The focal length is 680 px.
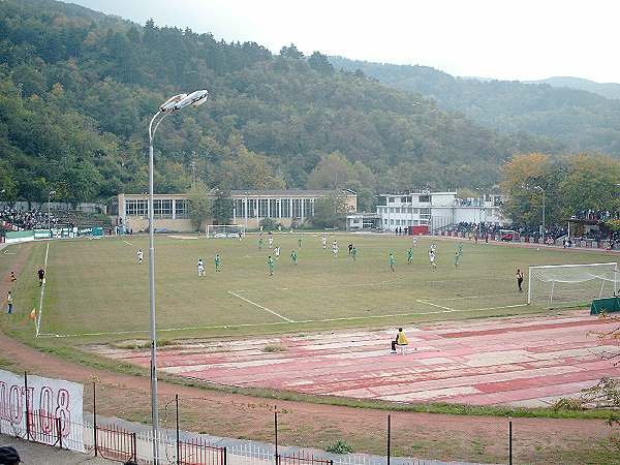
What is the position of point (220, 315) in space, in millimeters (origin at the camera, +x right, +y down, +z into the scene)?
(-4501, 4189, 34375)

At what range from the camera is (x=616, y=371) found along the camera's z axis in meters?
23.7

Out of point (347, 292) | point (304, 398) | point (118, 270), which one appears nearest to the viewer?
point (304, 398)

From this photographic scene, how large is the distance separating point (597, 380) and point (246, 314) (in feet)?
57.9

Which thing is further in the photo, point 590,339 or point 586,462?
point 590,339

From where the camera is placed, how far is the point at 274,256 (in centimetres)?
6581

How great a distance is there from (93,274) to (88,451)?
38288 millimetres

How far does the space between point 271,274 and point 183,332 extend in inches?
824

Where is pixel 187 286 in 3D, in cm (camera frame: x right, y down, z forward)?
(-804, 356, 4484)

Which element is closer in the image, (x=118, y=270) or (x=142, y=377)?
(x=142, y=377)

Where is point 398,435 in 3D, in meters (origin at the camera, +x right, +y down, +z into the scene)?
(2.15, 4.93, 16.58)

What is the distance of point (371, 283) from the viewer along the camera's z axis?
46062 millimetres

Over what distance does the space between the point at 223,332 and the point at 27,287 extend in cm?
2070

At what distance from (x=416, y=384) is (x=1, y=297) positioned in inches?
1149

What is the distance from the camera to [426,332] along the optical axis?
98.9ft

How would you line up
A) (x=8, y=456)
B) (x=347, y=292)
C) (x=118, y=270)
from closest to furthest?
(x=8, y=456) < (x=347, y=292) < (x=118, y=270)

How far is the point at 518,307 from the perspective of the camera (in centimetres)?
3706

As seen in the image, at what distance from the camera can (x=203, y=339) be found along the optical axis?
2870 cm

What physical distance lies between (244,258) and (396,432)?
1911 inches

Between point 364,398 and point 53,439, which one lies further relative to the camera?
point 364,398

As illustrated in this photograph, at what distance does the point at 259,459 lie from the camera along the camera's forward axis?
14.6 m

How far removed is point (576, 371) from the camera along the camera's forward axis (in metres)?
23.7

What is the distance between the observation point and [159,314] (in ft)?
114
